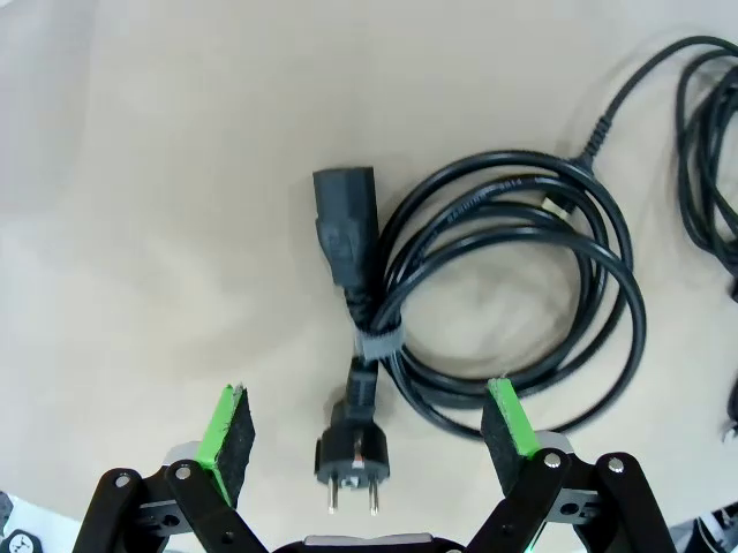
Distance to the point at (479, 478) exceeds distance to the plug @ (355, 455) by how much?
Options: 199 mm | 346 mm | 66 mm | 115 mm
66 mm

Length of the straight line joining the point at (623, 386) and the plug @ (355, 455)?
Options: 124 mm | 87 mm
124 mm

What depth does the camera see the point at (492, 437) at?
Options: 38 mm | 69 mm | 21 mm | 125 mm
125 mm

